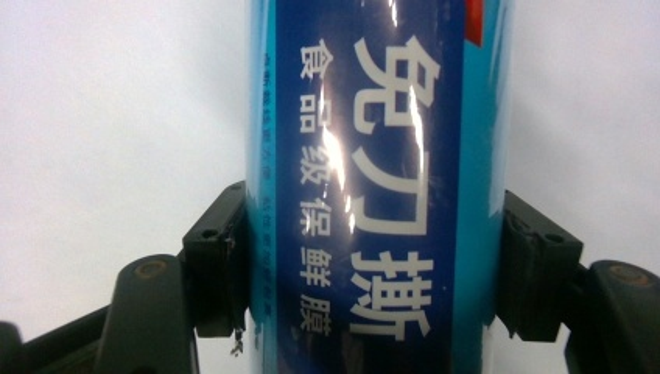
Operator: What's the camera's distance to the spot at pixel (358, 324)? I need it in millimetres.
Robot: Around 63 mm.
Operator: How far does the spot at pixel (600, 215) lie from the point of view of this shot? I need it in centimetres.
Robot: Approximately 15.1 cm.
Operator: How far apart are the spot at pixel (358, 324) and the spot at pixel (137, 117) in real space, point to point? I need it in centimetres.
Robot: Close to 14.6 cm.
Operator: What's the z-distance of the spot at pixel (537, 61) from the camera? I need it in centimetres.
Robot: Roughly 15.0 cm from the viewpoint.
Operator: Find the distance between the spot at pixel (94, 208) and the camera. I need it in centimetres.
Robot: I'd estimate 15.9 cm.
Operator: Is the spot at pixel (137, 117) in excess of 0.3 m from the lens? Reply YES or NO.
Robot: NO.
